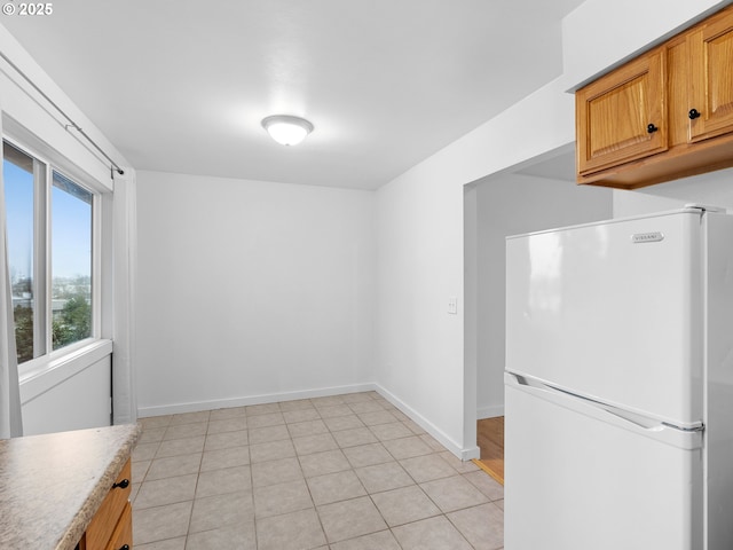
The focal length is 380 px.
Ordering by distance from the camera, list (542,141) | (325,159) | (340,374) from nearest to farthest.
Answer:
(542,141) < (325,159) < (340,374)

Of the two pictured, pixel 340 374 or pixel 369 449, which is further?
pixel 340 374

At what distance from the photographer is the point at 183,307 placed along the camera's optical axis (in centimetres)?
397

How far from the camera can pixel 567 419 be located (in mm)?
1325

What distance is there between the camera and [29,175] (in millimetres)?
2188

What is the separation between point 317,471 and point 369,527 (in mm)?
712

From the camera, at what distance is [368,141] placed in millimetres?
3064

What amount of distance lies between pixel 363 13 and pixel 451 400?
2.73 meters

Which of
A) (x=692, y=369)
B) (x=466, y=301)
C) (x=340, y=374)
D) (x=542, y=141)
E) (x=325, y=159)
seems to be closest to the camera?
(x=692, y=369)

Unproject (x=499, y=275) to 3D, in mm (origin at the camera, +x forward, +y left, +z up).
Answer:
(3943, -1395, -6)

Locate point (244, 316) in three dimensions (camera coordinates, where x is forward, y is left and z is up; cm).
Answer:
(419, 135, -46)

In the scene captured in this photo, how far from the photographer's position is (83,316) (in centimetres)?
300

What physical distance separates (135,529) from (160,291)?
91.8 inches

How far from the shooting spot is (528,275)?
157 centimetres

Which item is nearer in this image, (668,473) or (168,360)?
(668,473)

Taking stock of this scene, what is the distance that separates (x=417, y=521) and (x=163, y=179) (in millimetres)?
3801

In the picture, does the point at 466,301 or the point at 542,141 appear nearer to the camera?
the point at 542,141

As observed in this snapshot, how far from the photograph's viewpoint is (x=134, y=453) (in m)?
3.05

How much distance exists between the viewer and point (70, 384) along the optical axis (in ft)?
8.16

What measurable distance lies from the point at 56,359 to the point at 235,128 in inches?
77.2

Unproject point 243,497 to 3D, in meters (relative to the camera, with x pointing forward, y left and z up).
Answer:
(2.46, 0.80, -1.45)

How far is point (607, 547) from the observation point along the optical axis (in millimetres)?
1185

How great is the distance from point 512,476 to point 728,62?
1621 mm
